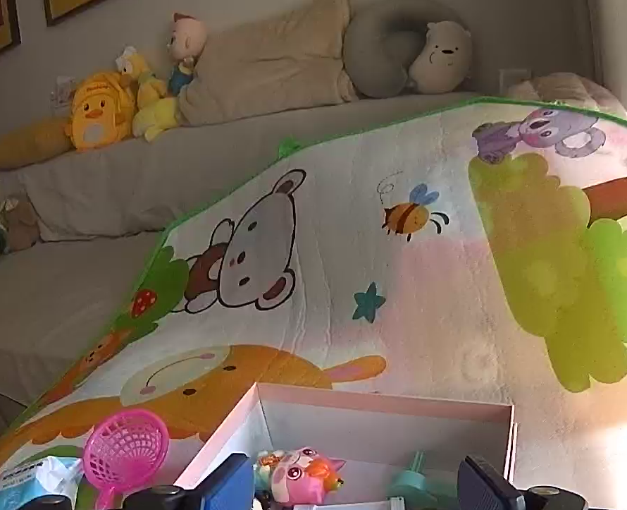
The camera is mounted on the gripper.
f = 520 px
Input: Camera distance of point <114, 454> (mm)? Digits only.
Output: 394
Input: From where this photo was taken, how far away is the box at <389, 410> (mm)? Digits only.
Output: 348
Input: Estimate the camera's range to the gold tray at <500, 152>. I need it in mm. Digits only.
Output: not in the image
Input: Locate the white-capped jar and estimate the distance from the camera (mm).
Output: no white-capped jar in view
